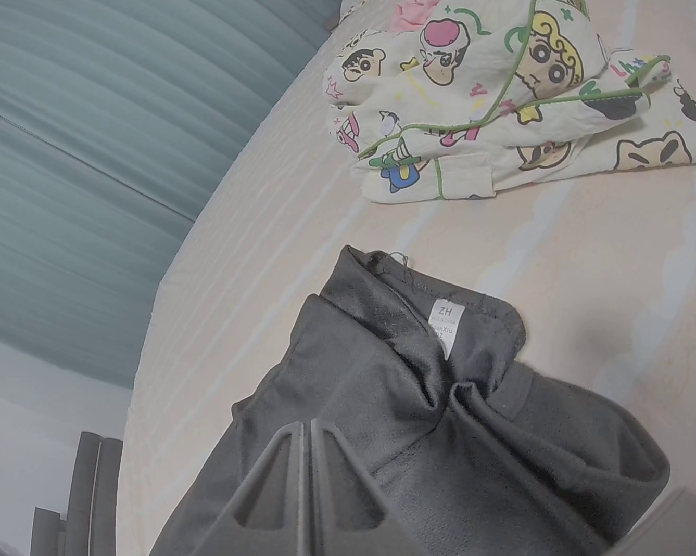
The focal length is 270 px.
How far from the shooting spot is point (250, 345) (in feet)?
0.93

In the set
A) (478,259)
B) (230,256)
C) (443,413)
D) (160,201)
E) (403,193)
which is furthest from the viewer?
(160,201)

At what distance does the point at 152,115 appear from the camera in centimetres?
102.6

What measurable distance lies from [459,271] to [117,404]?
2558 millimetres

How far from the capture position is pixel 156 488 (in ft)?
0.95

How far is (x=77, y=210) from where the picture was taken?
103.3cm

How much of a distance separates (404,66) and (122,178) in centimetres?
156.4

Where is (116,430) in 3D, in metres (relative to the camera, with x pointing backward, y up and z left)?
(-1.397, -1.171, 1.711)

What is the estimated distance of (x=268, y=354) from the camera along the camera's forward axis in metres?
0.25

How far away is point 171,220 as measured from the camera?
1342mm

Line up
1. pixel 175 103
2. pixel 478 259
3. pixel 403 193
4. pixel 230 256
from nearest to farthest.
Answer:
pixel 478 259 → pixel 403 193 → pixel 230 256 → pixel 175 103

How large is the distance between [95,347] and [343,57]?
2.33m

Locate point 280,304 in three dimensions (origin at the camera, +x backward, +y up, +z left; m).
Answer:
(-0.277, -0.028, 0.070)

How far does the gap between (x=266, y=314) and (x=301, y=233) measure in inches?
4.05

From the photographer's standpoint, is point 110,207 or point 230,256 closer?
point 230,256

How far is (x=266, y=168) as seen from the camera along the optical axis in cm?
56.5

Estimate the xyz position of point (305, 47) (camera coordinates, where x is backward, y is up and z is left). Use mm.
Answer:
(-1219, 1277, 184)

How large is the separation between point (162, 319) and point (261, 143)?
2.144 ft

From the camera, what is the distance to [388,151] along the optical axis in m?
0.21

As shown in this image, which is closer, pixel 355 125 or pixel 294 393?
pixel 294 393

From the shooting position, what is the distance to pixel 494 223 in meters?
0.16

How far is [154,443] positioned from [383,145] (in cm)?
57.8

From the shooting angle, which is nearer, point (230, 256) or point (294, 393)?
point (294, 393)
